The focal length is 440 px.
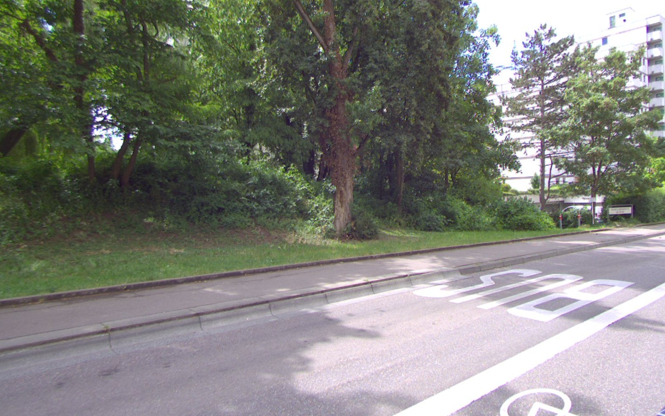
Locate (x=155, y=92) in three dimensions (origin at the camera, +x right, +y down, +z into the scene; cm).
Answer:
(-475, -297, 1155)

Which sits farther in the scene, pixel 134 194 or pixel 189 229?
pixel 134 194

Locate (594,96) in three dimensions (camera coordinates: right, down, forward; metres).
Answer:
(13.25, -5.42, 22.47)

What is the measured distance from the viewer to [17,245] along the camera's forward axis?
9.53 metres

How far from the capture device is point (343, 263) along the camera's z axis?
354 inches

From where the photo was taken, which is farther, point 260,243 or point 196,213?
point 196,213

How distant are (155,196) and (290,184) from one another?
15.3ft

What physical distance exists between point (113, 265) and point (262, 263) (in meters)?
2.79

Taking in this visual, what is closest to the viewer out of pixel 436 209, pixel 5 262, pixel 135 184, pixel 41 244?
pixel 5 262

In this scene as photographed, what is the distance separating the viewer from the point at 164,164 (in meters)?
15.3

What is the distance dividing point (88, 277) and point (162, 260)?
1919 millimetres

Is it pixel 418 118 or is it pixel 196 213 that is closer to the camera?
pixel 196 213

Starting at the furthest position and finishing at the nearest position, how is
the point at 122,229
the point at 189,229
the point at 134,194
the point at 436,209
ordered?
the point at 436,209
the point at 134,194
the point at 189,229
the point at 122,229

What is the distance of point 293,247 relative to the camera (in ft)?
35.1

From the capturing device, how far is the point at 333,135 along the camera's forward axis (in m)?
13.0

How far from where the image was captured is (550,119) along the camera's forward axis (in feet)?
97.2

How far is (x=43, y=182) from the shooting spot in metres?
12.3

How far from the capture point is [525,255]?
429 inches

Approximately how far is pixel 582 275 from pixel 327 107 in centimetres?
790

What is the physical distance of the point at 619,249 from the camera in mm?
13080

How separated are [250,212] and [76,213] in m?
4.94

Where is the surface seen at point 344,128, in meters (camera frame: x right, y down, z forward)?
(0.34, -2.26, 12.97)

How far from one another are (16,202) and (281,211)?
7.40m
